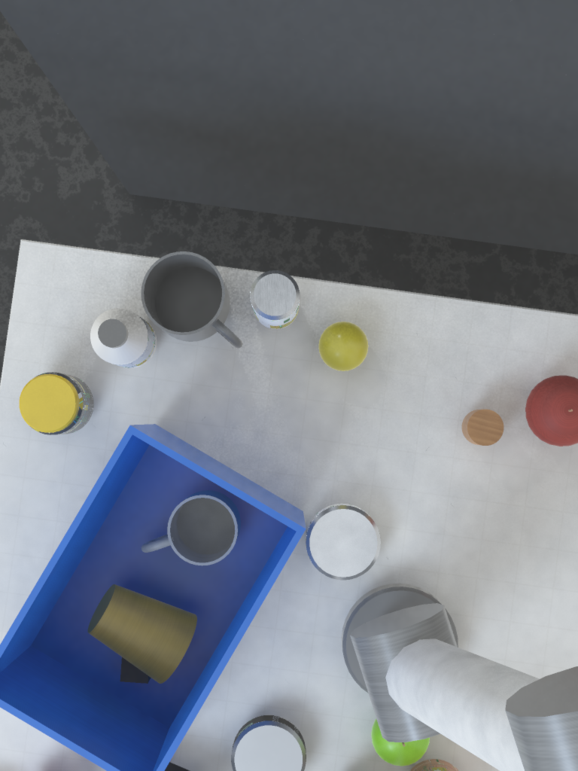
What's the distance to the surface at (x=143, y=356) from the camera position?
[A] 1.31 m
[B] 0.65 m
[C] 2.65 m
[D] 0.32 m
A

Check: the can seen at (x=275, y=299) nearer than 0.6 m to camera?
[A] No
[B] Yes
A

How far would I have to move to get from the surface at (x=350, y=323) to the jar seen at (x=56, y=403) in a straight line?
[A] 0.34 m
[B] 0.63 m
A

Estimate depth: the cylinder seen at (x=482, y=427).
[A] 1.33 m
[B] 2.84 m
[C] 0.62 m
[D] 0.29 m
A

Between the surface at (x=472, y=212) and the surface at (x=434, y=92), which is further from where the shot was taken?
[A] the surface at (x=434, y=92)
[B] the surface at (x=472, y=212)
B

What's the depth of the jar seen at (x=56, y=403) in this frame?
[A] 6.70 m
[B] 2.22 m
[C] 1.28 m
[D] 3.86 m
C

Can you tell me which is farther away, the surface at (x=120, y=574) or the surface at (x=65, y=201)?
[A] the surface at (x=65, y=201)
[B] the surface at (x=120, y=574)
A

